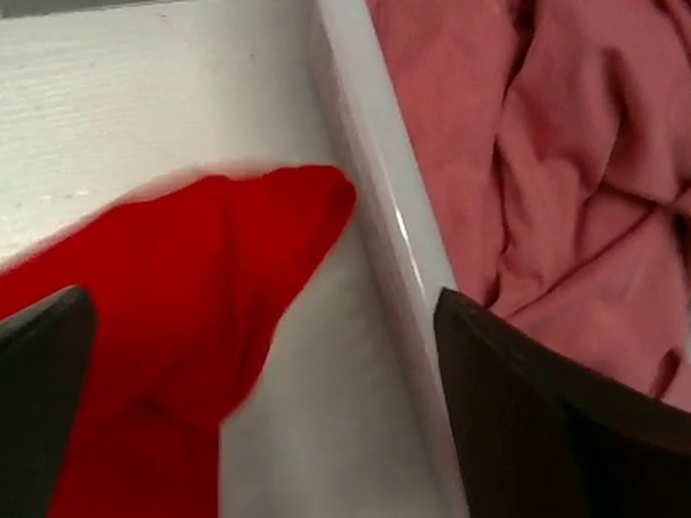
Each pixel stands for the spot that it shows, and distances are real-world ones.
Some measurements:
<question>How much distance lies between the point at (87, 327) and the point at (156, 181), point to point? Roughly is fine. Reply in plain English.</question>
<answer>Measured point to point, the point at (87, 327) and the point at (156, 181) are 117 millimetres apart.</answer>
<question>Estimate the real-world distance between the point at (44, 515) and the point at (82, 273). Roughly is fine. Reply in plain English.</question>
<answer>The actual distance between the point at (44, 515) and the point at (82, 273) is close to 123 millimetres.</answer>
<question>Of the point at (87, 327) and the point at (529, 488), which one is farther from the camera? Reply in plain English.</question>
<answer>Measured from the camera, the farther of the point at (529, 488) and the point at (87, 327) is the point at (87, 327).</answer>
<question>Between the point at (82, 273) and the point at (334, 439), which is nearer the lens? Reply in plain English.</question>
<answer>Between the point at (334, 439) and the point at (82, 273), the one that comes first in depth is the point at (82, 273).</answer>
<question>Camera distance of the point at (602, 100)? Roughly is fine. Reply in plain English.</question>
<answer>Along the camera's viewing axis, the point at (602, 100) is 253 millimetres out.</answer>
<question>Quick one: depth of the point at (156, 181)? Roughly is fine. Reply in plain English.</question>
<answer>The point at (156, 181) appears at a camera distance of 253 millimetres.</answer>
